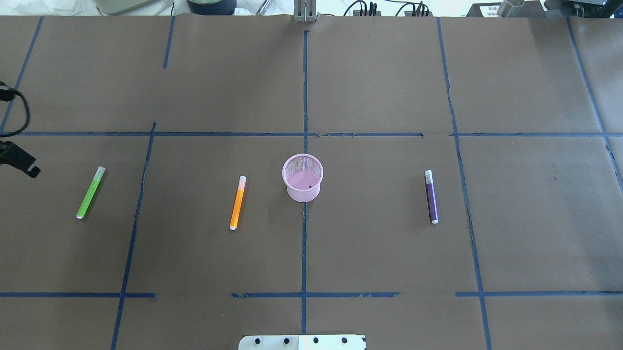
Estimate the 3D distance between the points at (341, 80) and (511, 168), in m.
0.501
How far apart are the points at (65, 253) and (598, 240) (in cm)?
124.7
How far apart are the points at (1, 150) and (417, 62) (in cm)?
97.6
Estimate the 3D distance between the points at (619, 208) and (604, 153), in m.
0.150
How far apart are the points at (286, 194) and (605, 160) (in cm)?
82.8
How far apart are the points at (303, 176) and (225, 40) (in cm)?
49.1
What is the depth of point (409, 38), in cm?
102.0
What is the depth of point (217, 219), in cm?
81.7
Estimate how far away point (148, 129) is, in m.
0.897
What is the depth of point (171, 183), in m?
0.849
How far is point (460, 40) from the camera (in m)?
1.013
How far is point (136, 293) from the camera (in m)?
0.757
